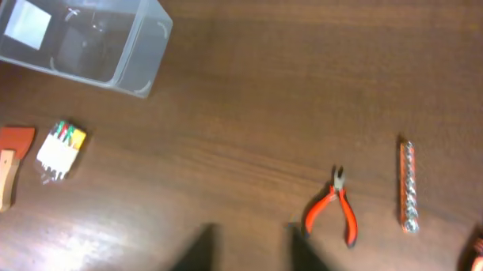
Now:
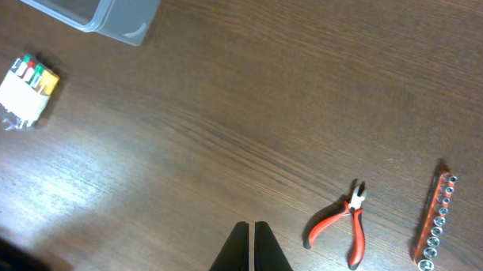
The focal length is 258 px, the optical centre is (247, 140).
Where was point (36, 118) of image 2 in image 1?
[68, 170]
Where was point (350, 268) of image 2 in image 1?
[349, 247]
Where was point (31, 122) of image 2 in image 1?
[64, 174]
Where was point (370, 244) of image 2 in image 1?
[361, 221]
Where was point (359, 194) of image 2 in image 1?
[339, 178]
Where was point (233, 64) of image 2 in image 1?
[220, 96]
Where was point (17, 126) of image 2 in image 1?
[53, 177]
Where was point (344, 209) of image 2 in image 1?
[330, 194]
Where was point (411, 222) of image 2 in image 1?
[390, 193]
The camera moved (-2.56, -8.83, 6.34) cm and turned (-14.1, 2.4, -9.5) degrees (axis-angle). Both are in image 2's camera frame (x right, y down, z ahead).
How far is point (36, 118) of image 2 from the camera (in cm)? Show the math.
Same point in image 1: (68, 170)
Lens distortion: small
Corrected for the turn = (68, 170) rotated by (14.1, -2.4, 9.5) degrees = (51, 74)
Disparity in y = 74 - 118 = -44 px
Pixels from centre = 74 - 140 = -66 px
Depth = (focal length × move down - pixels from centre × move ahead) / disparity = (258 × (-8.83) - (-66) × 6.34) / (-44) = (-2278.14 - (-418.44)) / (-44) = -1859.7 / (-44) = 42.3 cm
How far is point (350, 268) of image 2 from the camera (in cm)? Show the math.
Same point in image 1: (349, 247)
Lens distortion: small
Corrected for the turn = (349, 247) rotated by (14.1, -2.4, 9.5) degrees = (318, 190)
Disparity in y = 190 - 268 = -78 px
Pixels from centre = 190 - 140 = 50 px
Depth = (focal length × move down - pixels from centre × move ahead) / disparity = (258 × (-8.83) - 50 × 6.34) / (-78) = (-2278.14 - 317) / (-78) = -2595.14 / (-78) = 33.3 cm
